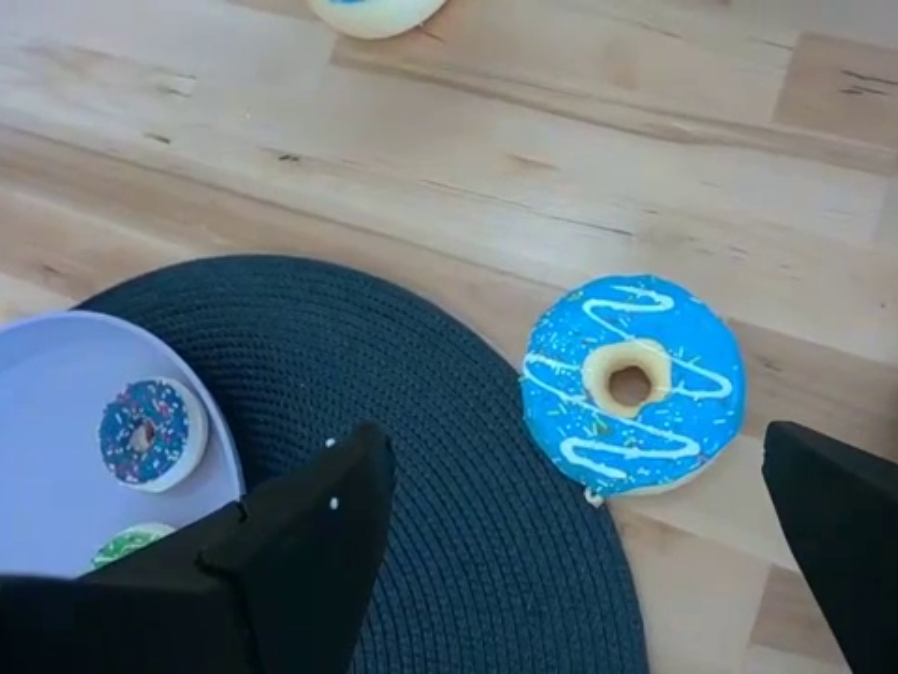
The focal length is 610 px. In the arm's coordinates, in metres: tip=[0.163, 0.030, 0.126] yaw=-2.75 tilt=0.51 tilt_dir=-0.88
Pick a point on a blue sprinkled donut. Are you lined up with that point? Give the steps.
Blue sprinkled donut: at (154, 429)
Going straight down, the gripper lands at: (602, 430)
Gap right in the picture ≈ -0.192 m
Gap up in the picture ≈ -0.001 m
Picture right, in the arm's axes = (cos(yaw), sin(yaw)) = (cos(-2.75), sin(-2.75)) = (-0.924, -0.382)
Picture up, in the arm's axes = (-sin(yaw), cos(yaw)) = (0.382, -0.924)
Move = gap right × picture right + gap up × picture up = -0.192 × (-0.924, -0.382) + (-0.001) × (0.382, -0.924) = (0.177, 0.074) m
Goal = tip + move = (0.163, 0.030) + (0.177, 0.074) = (0.340, 0.104) m
Distance to move = √(0.177² + 0.074²) = 0.192 m
Lined up (within 0.02 m)? 0.192 ≥ 0.02, so no
